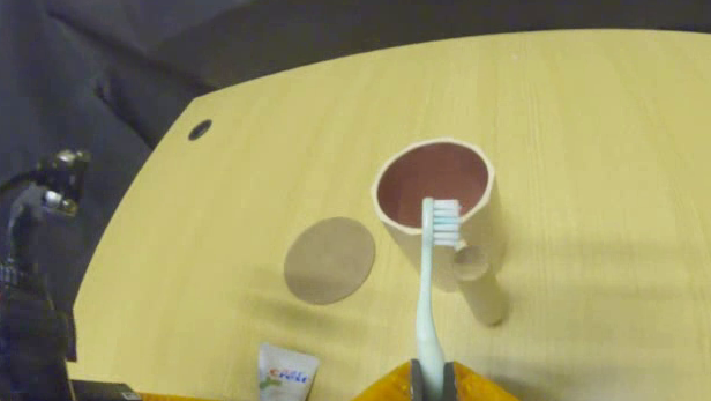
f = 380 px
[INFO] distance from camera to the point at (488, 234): 21.9 centimetres
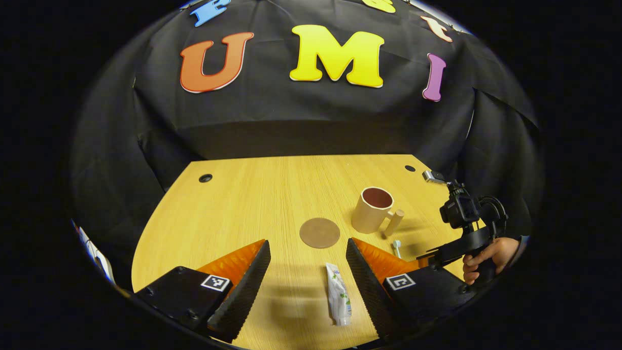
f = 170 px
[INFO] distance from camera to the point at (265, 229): 32.5 centimetres
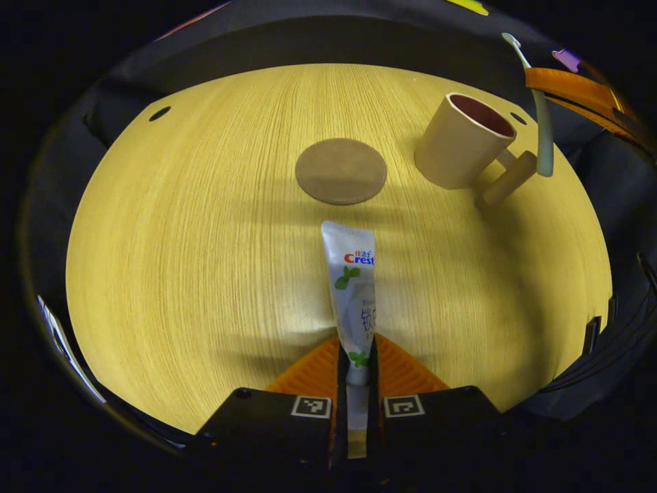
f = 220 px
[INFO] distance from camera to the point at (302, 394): 7.5 centimetres
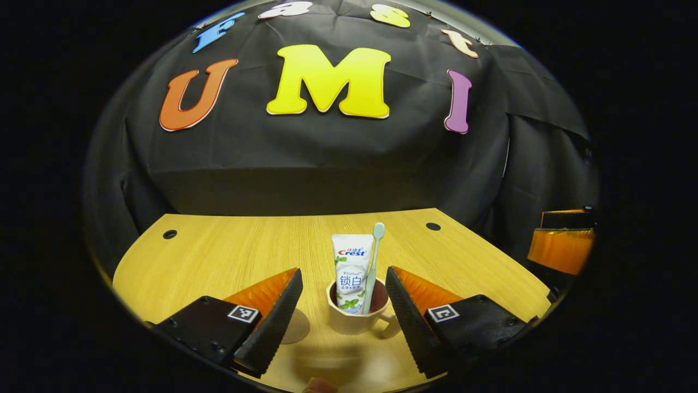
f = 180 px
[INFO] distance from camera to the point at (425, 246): 41.0 centimetres
